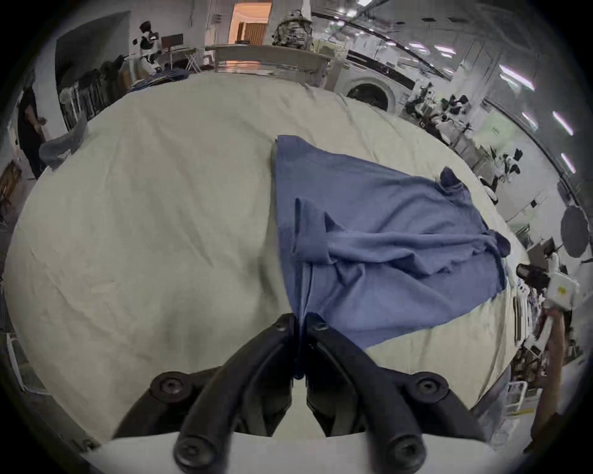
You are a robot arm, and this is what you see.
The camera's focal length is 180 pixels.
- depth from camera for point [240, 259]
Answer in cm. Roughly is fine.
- Roughly 16 centimeters.
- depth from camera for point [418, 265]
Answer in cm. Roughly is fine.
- Roughly 20 centimeters.
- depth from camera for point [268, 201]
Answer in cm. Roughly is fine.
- Roughly 20 centimeters.
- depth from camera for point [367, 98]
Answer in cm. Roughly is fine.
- Roughly 103 centimeters.
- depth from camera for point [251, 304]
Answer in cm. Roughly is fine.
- Roughly 15 centimeters.
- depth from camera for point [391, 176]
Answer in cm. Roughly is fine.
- Roughly 29 centimeters.
